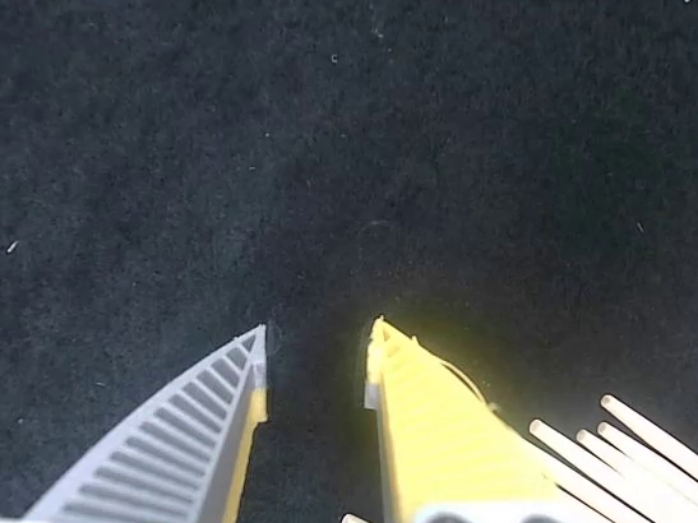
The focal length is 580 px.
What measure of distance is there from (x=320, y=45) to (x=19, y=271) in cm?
9.5

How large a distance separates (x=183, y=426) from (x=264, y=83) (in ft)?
0.295

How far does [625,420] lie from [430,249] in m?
0.073

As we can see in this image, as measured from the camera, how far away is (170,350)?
5.86 inches

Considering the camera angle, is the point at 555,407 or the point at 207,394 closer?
the point at 207,394

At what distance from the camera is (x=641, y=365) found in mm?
164

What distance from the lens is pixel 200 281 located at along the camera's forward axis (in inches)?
5.87

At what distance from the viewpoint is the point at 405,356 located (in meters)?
0.122

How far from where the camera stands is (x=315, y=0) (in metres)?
0.150

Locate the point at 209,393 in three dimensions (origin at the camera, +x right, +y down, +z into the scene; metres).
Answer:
(-0.026, 0.025, 0.108)

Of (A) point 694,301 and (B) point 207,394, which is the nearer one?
(B) point 207,394

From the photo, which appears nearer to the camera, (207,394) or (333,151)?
(207,394)

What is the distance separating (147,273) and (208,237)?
0.018m

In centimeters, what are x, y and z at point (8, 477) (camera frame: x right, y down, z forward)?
(-8.7, 5.5, 14.6)

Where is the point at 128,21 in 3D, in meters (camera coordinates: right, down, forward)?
(-0.055, -0.060, 0.145)

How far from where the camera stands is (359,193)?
0.153 meters

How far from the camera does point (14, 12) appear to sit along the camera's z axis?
0.464 feet

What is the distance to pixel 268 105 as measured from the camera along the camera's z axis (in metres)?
0.149

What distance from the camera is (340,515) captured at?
0.511 ft

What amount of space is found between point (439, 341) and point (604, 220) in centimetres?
5.6

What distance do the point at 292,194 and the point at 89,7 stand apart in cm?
6.8
